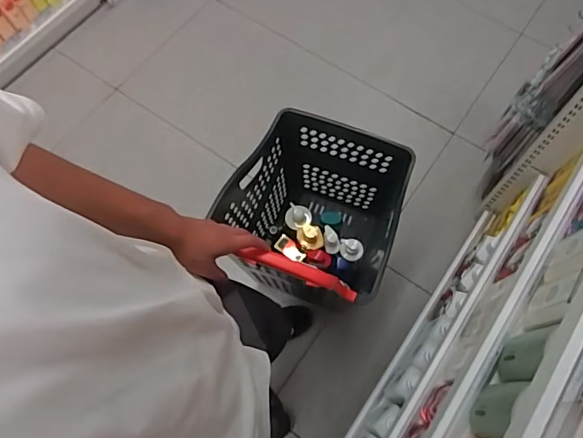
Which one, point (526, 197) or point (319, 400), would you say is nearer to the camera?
point (526, 197)

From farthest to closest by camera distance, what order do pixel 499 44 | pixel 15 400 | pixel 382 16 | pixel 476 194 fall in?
pixel 382 16
pixel 499 44
pixel 476 194
pixel 15 400

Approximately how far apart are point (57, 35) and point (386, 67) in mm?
1420

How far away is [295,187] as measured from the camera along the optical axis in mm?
1528

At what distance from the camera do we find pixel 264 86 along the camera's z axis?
2.04m

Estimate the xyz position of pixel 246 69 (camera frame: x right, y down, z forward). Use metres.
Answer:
(-0.199, -0.666, 2.065)

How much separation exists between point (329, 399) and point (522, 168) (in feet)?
2.96

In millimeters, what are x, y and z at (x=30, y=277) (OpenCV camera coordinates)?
(-139, 31, 252)

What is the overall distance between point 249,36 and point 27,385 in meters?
2.03

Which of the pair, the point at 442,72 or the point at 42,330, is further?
the point at 442,72

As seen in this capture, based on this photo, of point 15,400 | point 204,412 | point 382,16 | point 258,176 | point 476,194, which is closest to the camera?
point 15,400

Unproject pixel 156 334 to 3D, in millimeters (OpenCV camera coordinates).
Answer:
(-99, 85, 346)

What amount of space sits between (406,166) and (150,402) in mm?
1016

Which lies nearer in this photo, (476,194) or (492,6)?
(476,194)

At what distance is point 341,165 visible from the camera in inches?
52.76

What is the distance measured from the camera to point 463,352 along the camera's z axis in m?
0.99

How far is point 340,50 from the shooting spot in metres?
2.20

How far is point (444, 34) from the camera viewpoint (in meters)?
2.04

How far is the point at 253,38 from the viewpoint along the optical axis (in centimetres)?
205.5

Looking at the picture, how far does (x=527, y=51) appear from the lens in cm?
183.6

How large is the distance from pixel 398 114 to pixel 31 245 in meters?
1.73

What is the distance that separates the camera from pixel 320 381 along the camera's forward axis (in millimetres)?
1492

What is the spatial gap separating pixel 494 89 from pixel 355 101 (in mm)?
583
